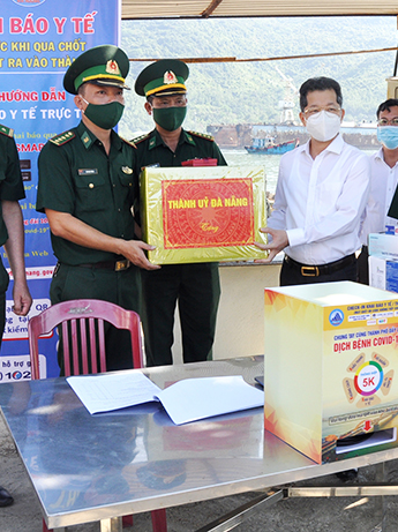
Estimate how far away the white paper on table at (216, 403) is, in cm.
182.5
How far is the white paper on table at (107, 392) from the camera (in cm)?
192.6
